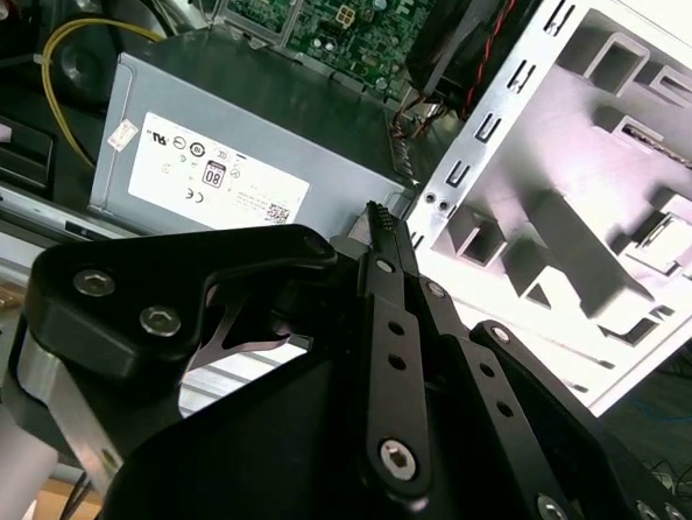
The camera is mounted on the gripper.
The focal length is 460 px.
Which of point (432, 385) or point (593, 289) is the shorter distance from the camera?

point (432, 385)

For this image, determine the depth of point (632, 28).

309 millimetres

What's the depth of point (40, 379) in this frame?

79 millimetres

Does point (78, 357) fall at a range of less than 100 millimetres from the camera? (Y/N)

Y

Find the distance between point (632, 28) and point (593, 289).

182 millimetres

